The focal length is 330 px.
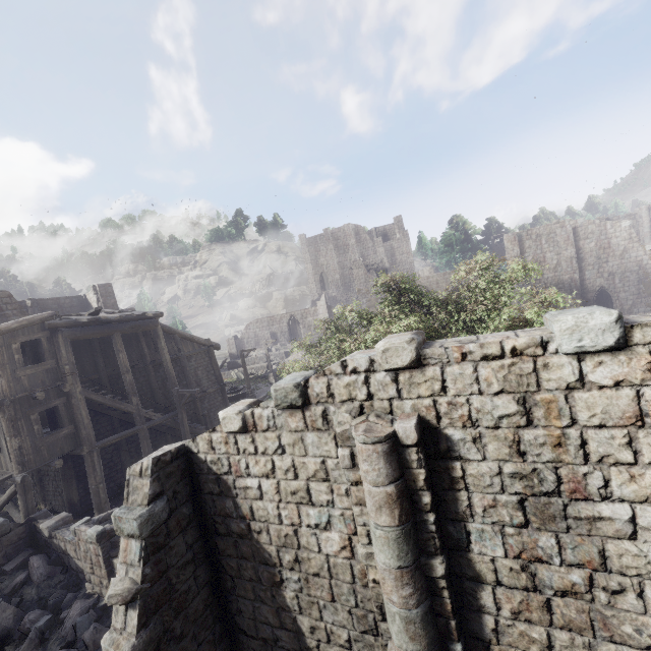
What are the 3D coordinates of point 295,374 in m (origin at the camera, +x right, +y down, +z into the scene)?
(-0.58, 0.96, 6.33)

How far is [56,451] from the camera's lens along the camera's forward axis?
42.9 ft

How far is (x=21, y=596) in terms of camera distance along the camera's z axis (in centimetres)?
1003

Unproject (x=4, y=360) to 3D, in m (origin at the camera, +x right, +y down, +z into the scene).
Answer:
(-12.12, 1.32, 12.29)

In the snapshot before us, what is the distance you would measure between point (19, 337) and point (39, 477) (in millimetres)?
7907

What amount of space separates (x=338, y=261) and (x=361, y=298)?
13.0 meters

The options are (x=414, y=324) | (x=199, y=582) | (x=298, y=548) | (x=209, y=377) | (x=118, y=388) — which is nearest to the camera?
(x=298, y=548)

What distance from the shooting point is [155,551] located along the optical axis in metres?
6.32

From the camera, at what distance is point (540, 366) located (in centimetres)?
411

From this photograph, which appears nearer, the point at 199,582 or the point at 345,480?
the point at 345,480

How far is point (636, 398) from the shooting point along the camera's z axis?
12.3 feet

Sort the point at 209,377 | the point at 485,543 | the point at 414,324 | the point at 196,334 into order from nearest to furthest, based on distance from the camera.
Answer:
the point at 485,543
the point at 414,324
the point at 209,377
the point at 196,334

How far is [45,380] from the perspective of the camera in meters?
13.2

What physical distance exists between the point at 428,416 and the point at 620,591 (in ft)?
9.90

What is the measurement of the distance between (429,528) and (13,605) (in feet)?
42.9

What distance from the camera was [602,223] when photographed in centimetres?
3403

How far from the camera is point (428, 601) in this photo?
15.7ft

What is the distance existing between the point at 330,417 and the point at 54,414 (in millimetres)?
15643

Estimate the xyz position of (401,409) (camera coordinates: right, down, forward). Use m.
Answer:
(1.16, 1.29, 5.00)

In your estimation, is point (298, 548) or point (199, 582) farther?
point (199, 582)

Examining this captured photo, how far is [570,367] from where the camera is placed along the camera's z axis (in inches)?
157

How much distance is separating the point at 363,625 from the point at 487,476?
3.86m
